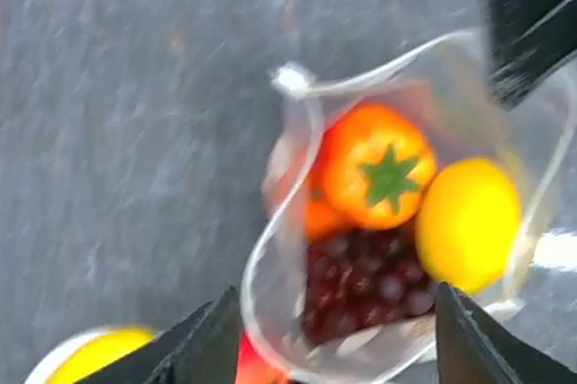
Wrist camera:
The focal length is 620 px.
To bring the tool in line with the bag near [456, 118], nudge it right.
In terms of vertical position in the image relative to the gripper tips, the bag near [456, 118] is further up.
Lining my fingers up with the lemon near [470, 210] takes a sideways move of 8.0 cm to the right.
